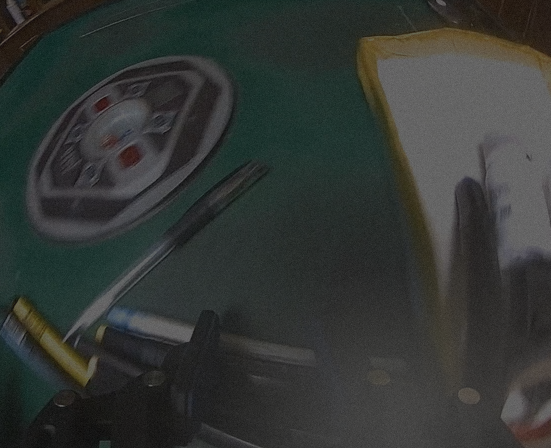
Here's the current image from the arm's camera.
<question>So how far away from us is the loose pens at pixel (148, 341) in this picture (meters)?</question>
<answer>Approx. 0.123m</answer>
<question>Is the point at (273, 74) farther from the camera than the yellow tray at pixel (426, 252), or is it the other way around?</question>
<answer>The point at (273, 74)</answer>
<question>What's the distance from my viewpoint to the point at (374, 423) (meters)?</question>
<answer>Approx. 0.061m</answer>
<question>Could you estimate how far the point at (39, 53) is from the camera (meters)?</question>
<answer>Approx. 0.374m</answer>
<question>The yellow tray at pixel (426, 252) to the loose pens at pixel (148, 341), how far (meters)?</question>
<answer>Approx. 0.125m</answer>
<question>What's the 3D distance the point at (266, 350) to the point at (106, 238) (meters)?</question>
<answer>Approx. 0.116m</answer>
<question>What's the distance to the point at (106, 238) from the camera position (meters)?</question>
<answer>Approx. 0.165m</answer>
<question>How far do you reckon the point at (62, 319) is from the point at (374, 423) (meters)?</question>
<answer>Approx. 0.171m</answer>
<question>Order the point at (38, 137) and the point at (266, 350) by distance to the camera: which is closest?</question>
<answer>The point at (266, 350)</answer>
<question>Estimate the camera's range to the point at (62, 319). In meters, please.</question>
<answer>Approx. 0.142m</answer>
